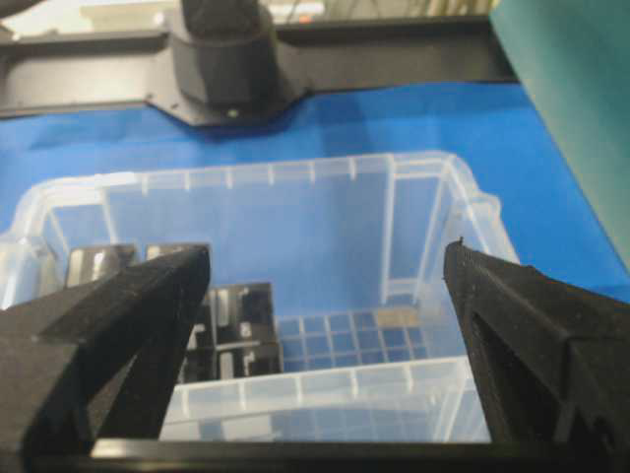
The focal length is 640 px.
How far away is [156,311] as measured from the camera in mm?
118

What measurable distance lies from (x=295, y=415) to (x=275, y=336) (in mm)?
150

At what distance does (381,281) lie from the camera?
54.8 centimetres

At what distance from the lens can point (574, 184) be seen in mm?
658

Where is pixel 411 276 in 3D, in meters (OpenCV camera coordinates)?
(0.086, 0.026, 0.545)

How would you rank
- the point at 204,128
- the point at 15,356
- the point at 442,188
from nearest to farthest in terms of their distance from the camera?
the point at 15,356 < the point at 442,188 < the point at 204,128

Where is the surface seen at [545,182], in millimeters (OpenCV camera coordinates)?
(242, -65, 659)

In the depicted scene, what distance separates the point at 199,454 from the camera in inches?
2.87

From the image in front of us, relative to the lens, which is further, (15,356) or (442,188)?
(442,188)

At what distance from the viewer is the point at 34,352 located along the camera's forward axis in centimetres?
8.3

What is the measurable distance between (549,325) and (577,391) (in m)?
0.01

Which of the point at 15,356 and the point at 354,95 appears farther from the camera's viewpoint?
the point at 354,95

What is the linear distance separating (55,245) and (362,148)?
0.35m

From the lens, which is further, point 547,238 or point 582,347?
point 547,238

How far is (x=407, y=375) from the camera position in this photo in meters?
0.34

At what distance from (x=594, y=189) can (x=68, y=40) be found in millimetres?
669

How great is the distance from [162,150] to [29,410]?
2.144ft

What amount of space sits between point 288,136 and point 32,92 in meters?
0.33

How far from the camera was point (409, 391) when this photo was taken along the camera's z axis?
340 mm

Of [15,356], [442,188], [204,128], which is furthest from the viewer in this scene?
[204,128]

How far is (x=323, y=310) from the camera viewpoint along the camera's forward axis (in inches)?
22.32

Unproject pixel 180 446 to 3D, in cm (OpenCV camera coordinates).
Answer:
(-1.5, 2.3, 7.4)

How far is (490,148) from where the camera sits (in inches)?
27.39
